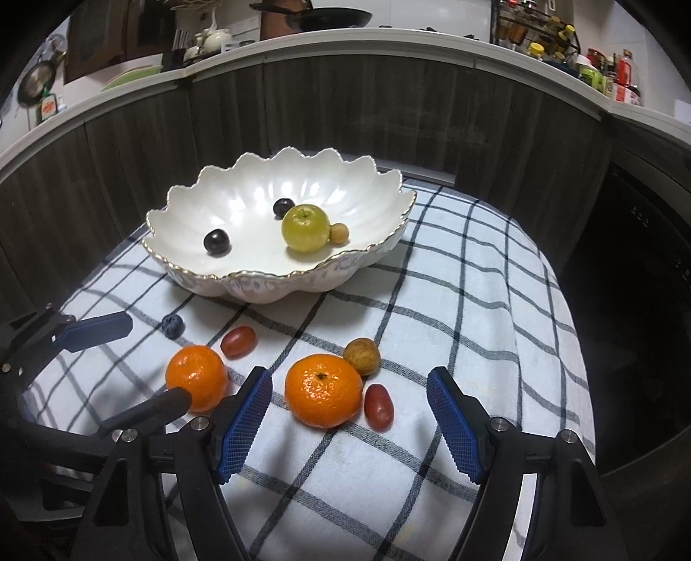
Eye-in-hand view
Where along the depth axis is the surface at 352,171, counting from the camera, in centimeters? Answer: Estimated at 33.4 cm.
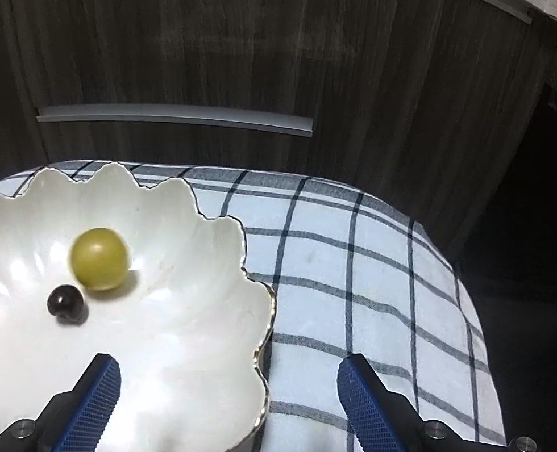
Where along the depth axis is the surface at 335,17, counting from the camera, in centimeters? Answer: Estimated at 49.2 cm.
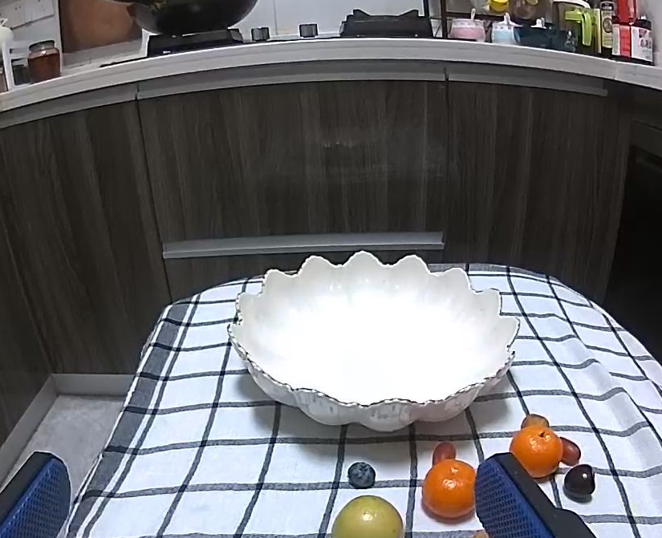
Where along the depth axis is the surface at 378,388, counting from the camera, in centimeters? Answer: Estimated at 47.5 cm.
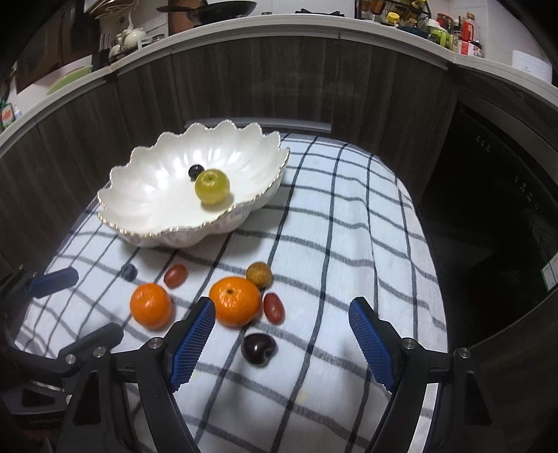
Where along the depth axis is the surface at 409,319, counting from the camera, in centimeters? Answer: Estimated at 17.2 cm.
